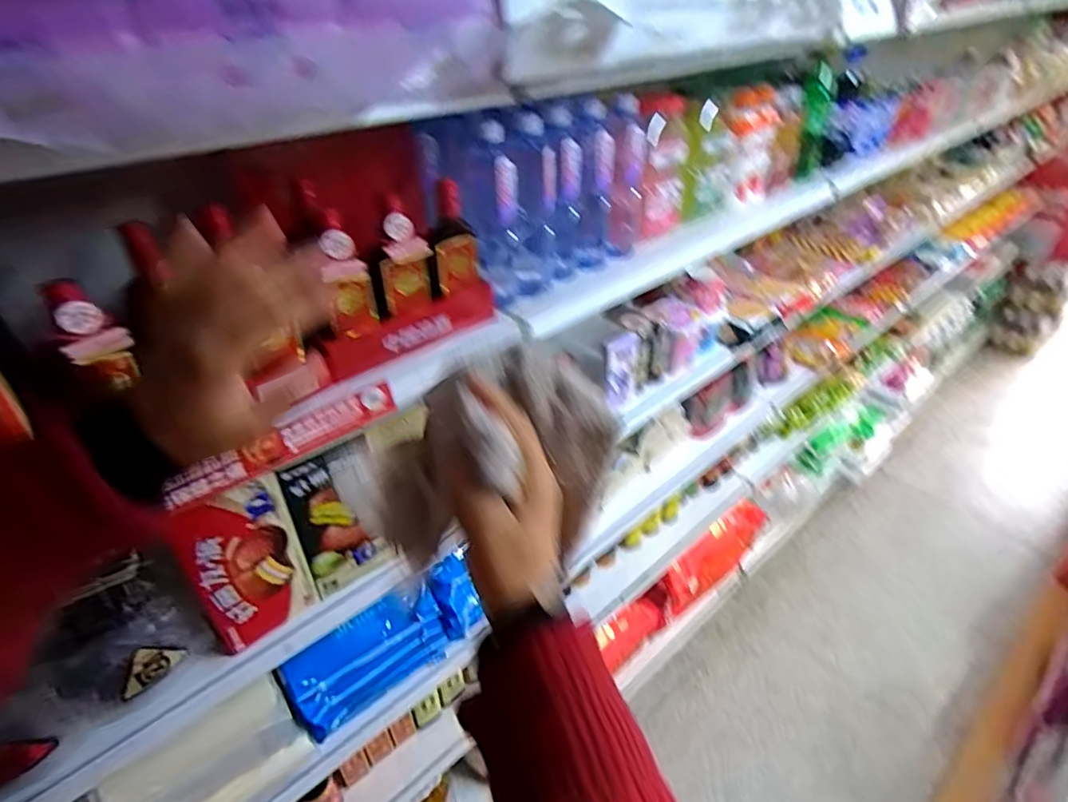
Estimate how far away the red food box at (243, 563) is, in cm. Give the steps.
Edges: (213, 497), (275, 630)
True size ≈ 17.4 cm
Apparent size = √((275 − 213)² + (630 − 497)²) = 147 px
Focal length ≈ 580 px
Distance from the camera = focal length × true size ÷ apparent size = 580 × 17.4 ÷ 147 = 68.7 cm
